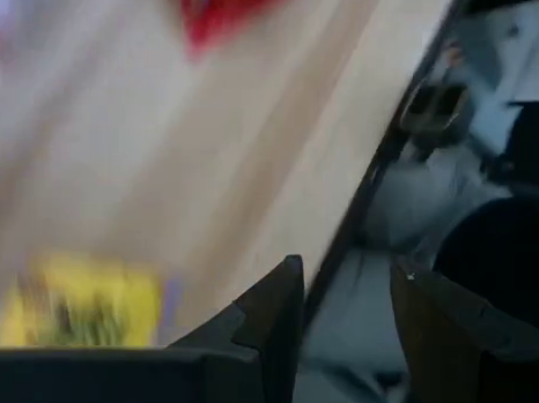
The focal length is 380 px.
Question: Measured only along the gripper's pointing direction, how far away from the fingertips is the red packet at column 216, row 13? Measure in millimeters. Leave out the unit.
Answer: 110

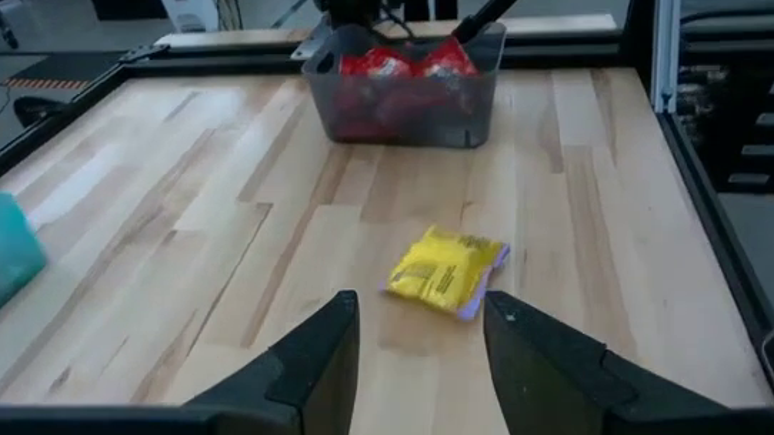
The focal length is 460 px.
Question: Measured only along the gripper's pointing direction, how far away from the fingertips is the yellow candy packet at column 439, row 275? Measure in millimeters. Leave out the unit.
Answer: 202

